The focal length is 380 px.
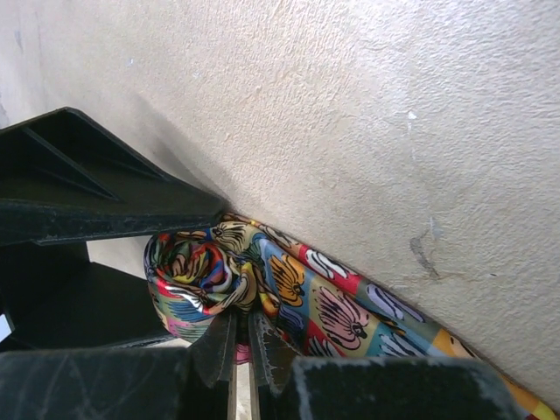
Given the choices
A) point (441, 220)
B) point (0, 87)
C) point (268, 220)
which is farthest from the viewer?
point (0, 87)

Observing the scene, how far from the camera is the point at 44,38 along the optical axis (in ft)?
0.81

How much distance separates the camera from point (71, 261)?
0.19 metres

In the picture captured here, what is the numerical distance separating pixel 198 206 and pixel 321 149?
5.6cm

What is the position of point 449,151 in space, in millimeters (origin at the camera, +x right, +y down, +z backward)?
(38, -13, -88)

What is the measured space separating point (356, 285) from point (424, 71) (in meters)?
0.06

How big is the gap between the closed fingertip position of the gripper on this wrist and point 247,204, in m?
0.04

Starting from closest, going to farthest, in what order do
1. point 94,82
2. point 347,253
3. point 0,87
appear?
point 347,253
point 94,82
point 0,87

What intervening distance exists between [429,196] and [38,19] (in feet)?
0.92

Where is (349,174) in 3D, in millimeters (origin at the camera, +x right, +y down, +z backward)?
(19, -10, -108)

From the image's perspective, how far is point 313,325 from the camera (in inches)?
4.89

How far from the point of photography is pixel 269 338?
0.10 metres

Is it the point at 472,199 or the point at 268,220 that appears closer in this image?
the point at 472,199

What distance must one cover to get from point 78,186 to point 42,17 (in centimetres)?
17.6

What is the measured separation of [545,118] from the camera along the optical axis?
74mm

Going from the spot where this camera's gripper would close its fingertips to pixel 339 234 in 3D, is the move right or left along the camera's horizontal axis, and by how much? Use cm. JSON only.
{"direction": "right", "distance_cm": 3.2}

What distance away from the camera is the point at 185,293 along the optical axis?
0.439 ft

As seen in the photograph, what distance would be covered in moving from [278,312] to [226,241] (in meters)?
0.03

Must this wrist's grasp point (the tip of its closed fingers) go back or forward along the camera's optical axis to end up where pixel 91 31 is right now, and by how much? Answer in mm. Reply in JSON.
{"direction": "forward", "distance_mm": 48}

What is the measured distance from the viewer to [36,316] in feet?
0.55

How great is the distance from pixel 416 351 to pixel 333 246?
0.04 metres

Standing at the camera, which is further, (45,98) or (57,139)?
(45,98)

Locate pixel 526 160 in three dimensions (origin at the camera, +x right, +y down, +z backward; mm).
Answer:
(48, -10, -78)

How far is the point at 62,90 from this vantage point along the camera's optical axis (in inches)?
9.93

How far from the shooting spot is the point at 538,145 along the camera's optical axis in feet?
0.25

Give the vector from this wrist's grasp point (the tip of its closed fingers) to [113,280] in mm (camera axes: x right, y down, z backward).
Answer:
(-73, -1, -45)

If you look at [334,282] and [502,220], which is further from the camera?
[334,282]
